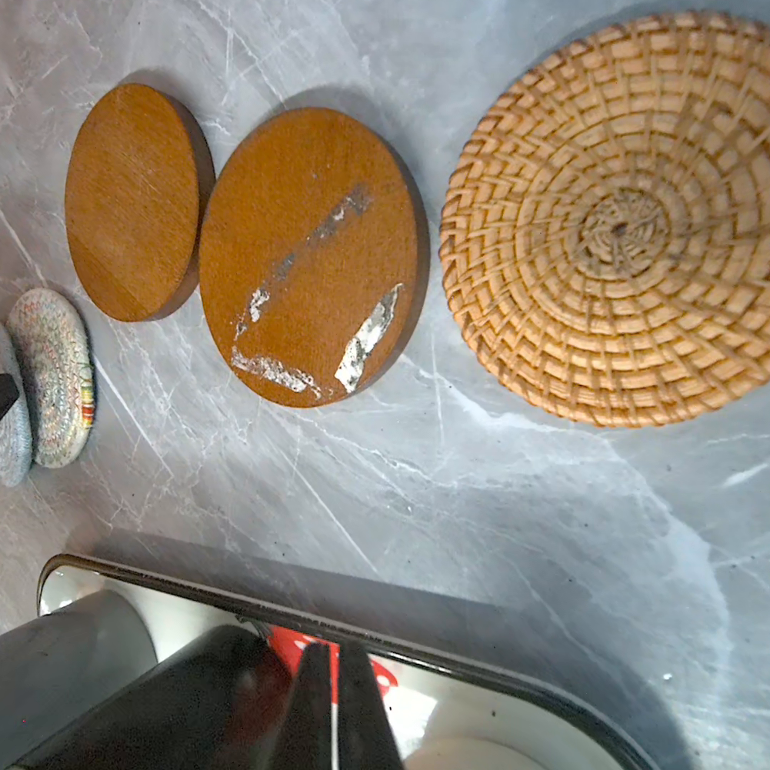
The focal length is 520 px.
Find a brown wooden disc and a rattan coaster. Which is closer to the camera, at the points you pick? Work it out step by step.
Brown wooden disc: at (311, 232), depth ≈ 20.1 cm
Rattan coaster: at (655, 213), depth ≈ 14.4 cm
Depths: 14.4 < 20.1
Closer: rattan coaster
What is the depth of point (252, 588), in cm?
25.0
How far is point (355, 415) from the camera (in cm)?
21.0
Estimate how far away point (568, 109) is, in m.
0.153
